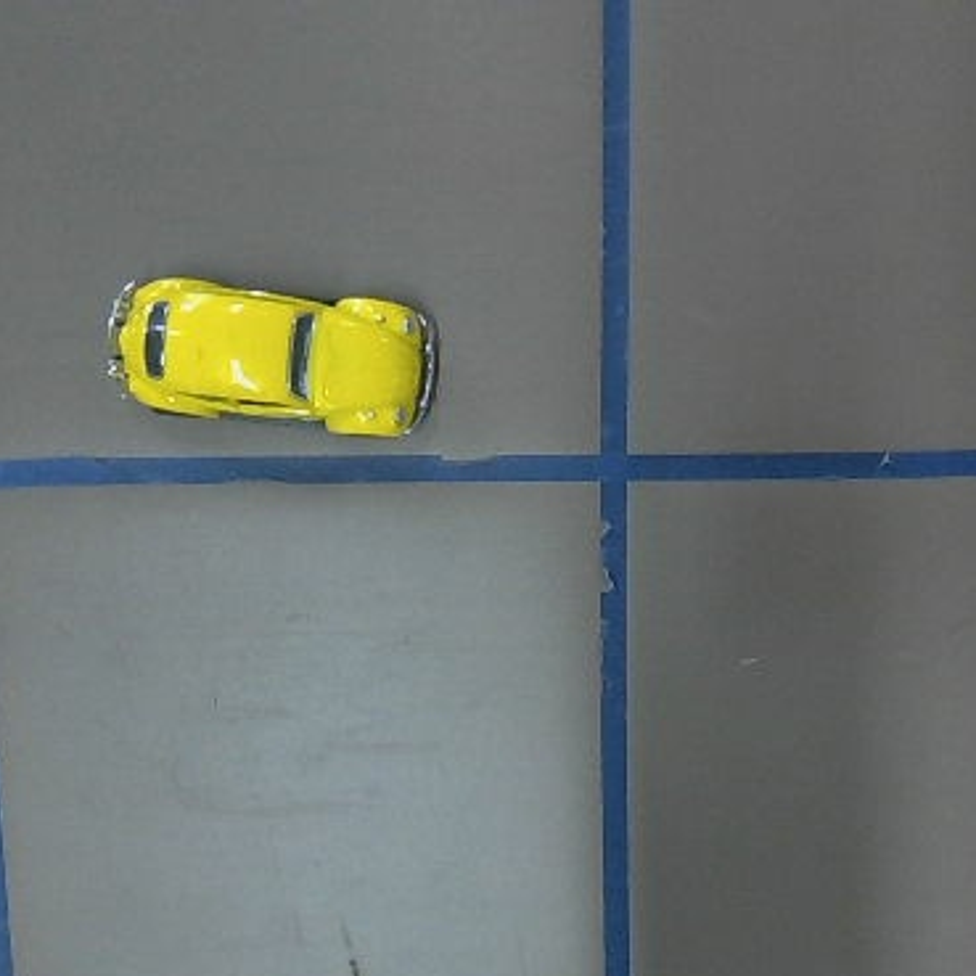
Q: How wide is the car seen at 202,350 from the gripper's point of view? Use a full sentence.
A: A gripper closing on the car seen at 202,350 needs an opening of about 4 centimetres.
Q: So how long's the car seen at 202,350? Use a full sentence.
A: The real-world length of the car seen at 202,350 comes to approximately 11 centimetres.
